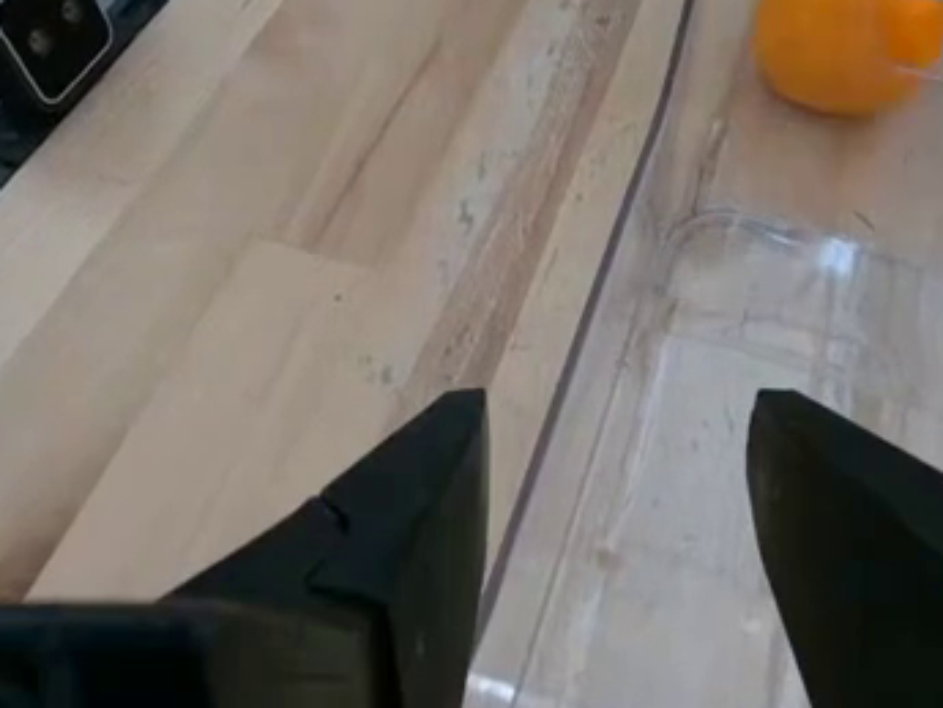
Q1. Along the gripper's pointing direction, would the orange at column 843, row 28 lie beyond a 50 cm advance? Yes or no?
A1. No.

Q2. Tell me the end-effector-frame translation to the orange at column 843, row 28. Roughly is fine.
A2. Go 9 cm right, 3 cm up and 21 cm forward.

